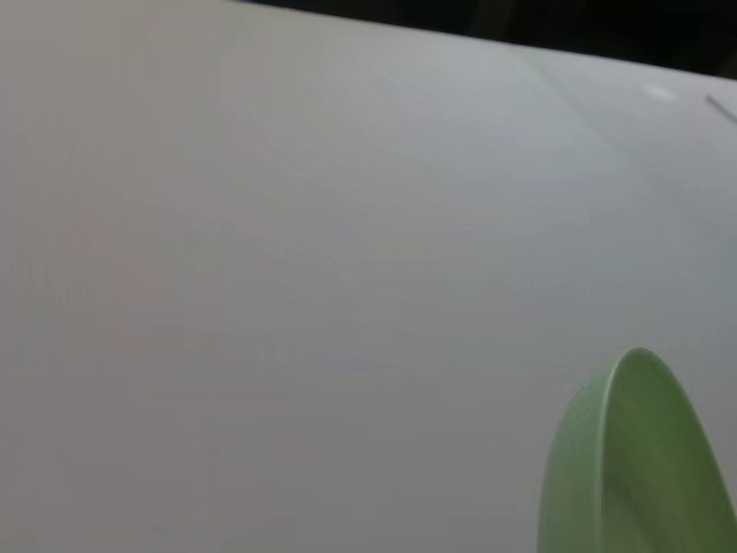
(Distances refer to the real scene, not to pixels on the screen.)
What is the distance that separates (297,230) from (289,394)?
0.396 feet

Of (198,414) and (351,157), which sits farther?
(351,157)

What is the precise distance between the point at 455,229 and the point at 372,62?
0.21 meters

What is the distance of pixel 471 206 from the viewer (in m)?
0.49

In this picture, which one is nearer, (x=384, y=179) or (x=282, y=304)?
(x=282, y=304)

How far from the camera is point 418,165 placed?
510 mm

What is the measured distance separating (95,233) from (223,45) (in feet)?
0.80

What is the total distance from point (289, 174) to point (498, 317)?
163mm

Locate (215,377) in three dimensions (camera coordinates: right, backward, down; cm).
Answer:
(-6.8, -32.8, 4.6)

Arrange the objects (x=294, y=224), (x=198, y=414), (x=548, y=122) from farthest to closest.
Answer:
(x=548, y=122), (x=294, y=224), (x=198, y=414)

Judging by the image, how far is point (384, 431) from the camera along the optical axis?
0.33 m

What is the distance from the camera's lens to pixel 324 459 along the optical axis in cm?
31.2

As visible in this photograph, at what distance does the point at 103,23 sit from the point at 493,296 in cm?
35.1

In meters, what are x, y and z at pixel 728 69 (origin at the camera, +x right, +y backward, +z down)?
(0.769, -1.482, -0.440)

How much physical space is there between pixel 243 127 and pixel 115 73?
95mm

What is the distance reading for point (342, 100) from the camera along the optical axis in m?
0.55

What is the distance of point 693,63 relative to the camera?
1513 millimetres

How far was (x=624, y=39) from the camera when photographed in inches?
59.79

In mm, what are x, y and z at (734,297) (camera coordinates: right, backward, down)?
(264, -502, 13)

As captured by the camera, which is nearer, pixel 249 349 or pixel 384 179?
pixel 249 349

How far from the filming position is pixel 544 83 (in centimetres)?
67.0

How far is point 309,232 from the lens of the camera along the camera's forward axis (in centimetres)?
42.2

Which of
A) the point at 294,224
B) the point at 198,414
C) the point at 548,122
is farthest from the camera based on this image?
the point at 548,122
